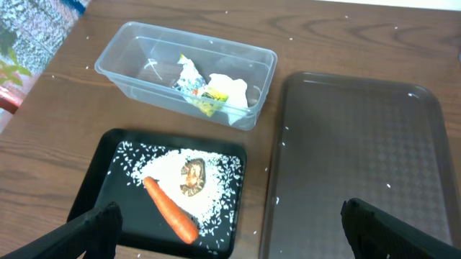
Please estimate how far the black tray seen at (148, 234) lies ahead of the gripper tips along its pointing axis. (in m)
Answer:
around 0.197 m
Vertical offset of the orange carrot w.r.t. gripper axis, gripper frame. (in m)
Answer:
down 0.222 m
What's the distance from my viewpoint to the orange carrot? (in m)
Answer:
around 0.365 m
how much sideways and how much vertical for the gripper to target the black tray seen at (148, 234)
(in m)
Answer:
left 0.139 m, down 0.252 m
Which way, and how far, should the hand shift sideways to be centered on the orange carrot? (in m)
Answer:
left 0.079 m
